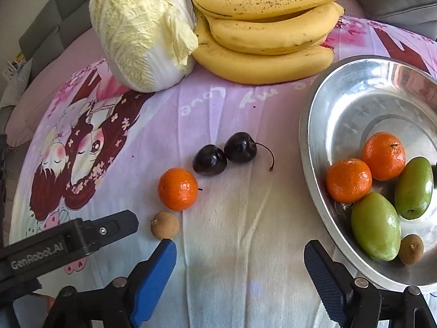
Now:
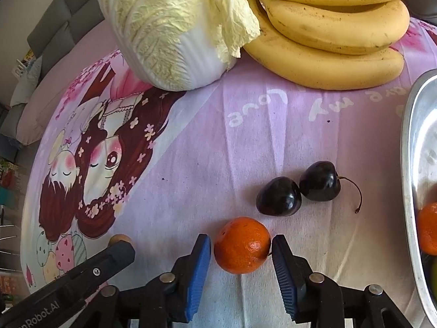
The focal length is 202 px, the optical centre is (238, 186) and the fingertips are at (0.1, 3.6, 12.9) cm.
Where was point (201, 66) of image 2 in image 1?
[163, 73]
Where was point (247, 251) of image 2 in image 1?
[178, 190]
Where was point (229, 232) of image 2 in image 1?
[165, 177]
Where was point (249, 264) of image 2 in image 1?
[181, 200]
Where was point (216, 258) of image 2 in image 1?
[160, 201]
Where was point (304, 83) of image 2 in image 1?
[239, 81]
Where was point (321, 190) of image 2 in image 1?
[239, 153]
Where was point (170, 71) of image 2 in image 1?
[141, 77]
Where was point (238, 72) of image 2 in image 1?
[193, 76]
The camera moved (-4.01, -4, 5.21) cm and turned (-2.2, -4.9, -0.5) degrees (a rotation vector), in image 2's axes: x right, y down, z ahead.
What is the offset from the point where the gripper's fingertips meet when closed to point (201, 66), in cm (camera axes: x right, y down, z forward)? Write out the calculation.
Same point in image 1: (163, 73)
Lens distortion: too large to triangulate
Depth by eye ≈ 15.6 cm
Right of the camera ≈ -3.3 cm
Down from the camera ≈ -10.7 cm
From the fingertips = (right, down, depth) - fingertips = (-3.3, -10.7, 15.6) - (0.1, 3.6, 12.9) = (-3.4, -14.3, 2.7) cm
Between the fingers? no
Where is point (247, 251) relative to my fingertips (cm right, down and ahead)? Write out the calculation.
Same point in image 1: (178, 190)
Lens distortion: small
With the camera's turn undone = (178, 190) rotated by (2.2, 4.9, 0.5) degrees = (196, 182)
Shift in y = 182 - 251 = -69 px
Pixels from centre = 182 - 186 = -4 px
Depth = (focal length * move down - pixels from centre * move ahead) / shift = (202 * (-4) - (-4) * 5.21) / (-69) = (-808 - (-20.84)) / (-69) = -787.16 / (-69) = 11.4 cm
Right of the camera = (x - centre x) * depth / focal length = (247 - 238) * 11.4 / 202 = 0.5 cm
Down from the camera = (y - centre y) * depth / focal length = (251 - 186) * 11.4 / 202 = 3.7 cm
From the fingertips = (right, down, depth) - fingertips = (0.5, 3.7, 11.4) - (0.1, 3.6, 12.9) = (0.4, 0.1, -1.5) cm
Between the fingers? yes
